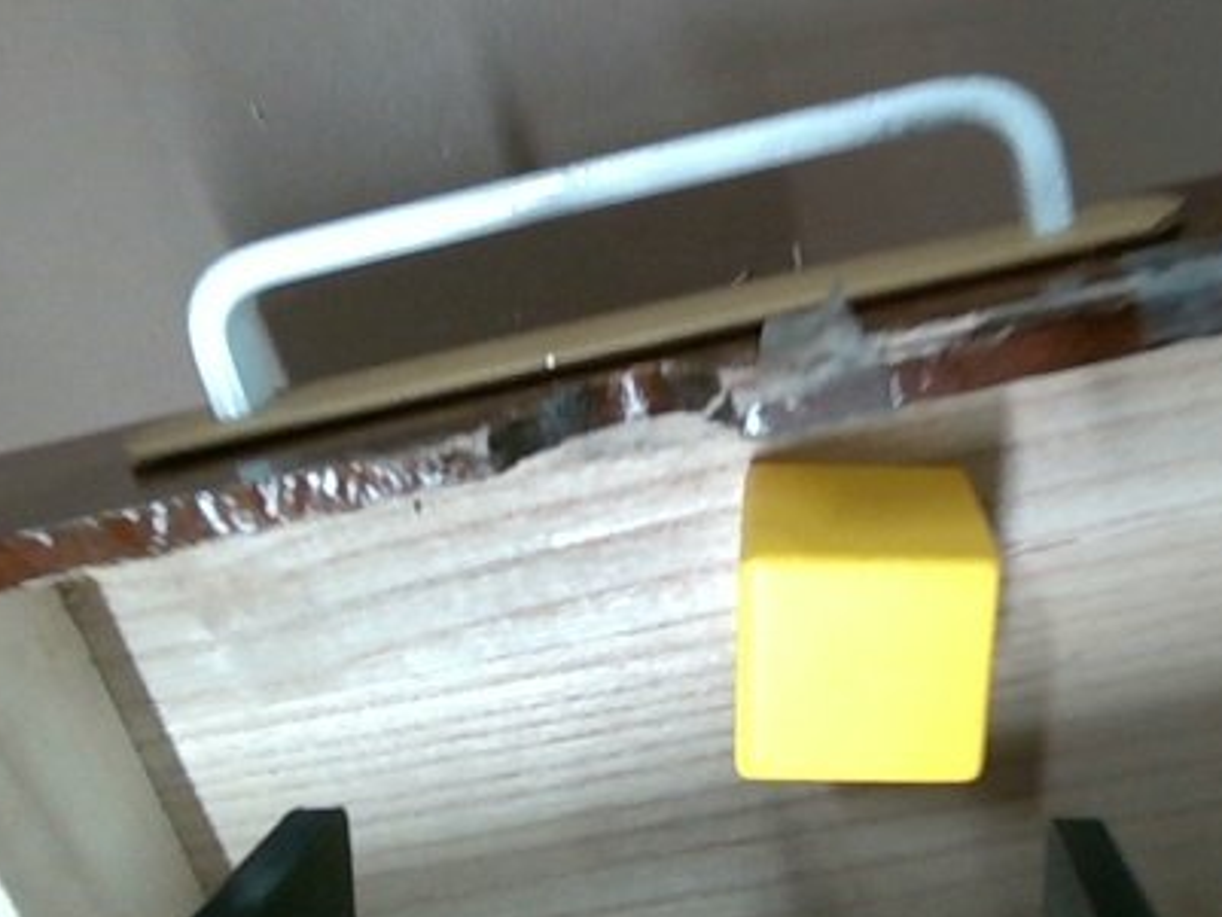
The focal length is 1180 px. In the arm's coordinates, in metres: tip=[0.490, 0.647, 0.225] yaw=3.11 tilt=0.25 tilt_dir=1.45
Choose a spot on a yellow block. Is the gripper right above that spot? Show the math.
Yellow block: at (863, 562)
Spot straight below the gripper: (732, 623)
Offset right in the picture ≈ 0.025 m
Offset up in the picture ≈ 0.012 m
Picture right, in the arm's axes = (cos(yaw), sin(yaw)) = (cos(3.11), sin(3.11)) = (-1.000, 0.032)
Picture up, in the arm's axes = (-sin(yaw), cos(yaw)) = (-0.032, -1.000)
Move = offset right × picture right + offset up × picture up = 0.025 × (-1.000, 0.032) + 0.012 × (-0.032, -1.000) = (-0.025, -0.011) m
New position = tip + move = (0.490, 0.647) + (-0.025, -0.011) = (0.465, 0.636) m
Length of the move = √((-0.025)² + (-0.011)²) = 0.027 m
Lined up (within 0.02 m)? 0.027 ≥ 0.02, so no
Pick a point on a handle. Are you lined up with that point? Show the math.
Handle: at (242, 373)
Spot straight below the gripper: (732, 623)
Offset right in the picture ≈ -0.095 m
Offset up in the picture ≈ 0.042 m
Picture right, in the arm's axes = (cos(yaw), sin(yaw)) = (cos(3.11), sin(3.11)) = (-1.000, 0.032)
Picture up, in the arm's axes = (-sin(yaw), cos(yaw)) = (-0.032, -1.000)
Move = offset right × picture right + offset up × picture up = -0.095 × (-1.000, 0.032) + 0.042 × (-0.032, -1.000) = (0.094, -0.045) m
New position = tip + move = (0.490, 0.647) + (0.094, -0.045) = (0.584, 0.602) m
Length of the move = √(0.094² + (-0.045)²) = 0.104 m
Lined up (within 0.02 m)? 0.104 ≥ 0.02, so no
